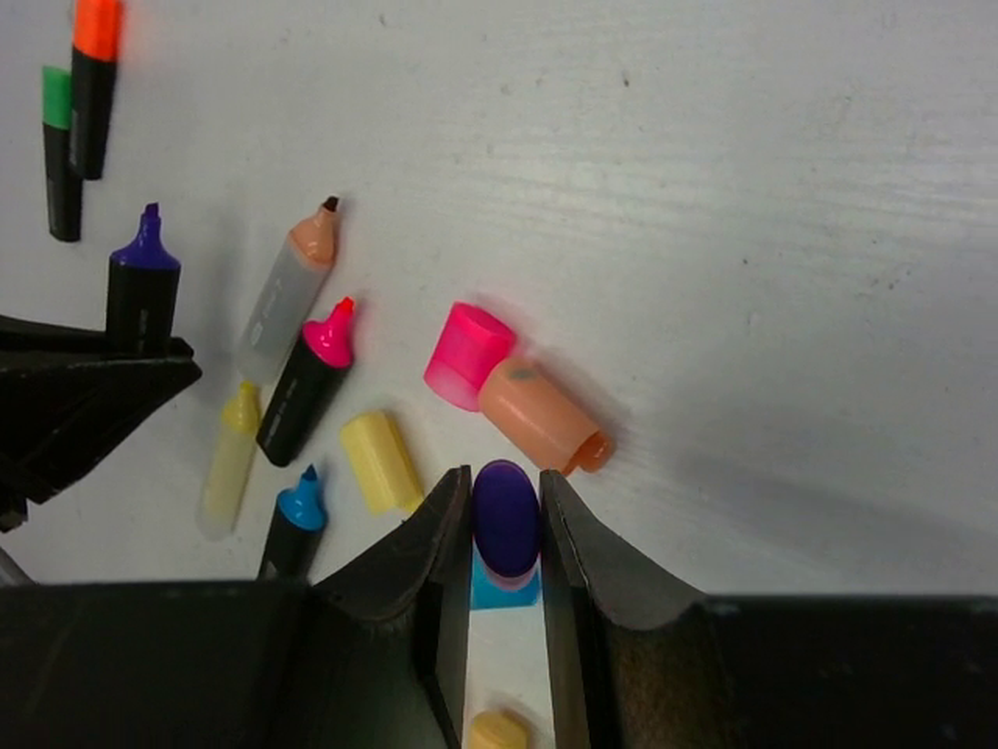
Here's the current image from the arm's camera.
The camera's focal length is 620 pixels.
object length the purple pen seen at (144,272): 6.9 centimeters
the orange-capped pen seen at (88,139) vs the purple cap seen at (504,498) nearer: the purple cap
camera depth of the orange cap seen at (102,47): 33.5 centimeters
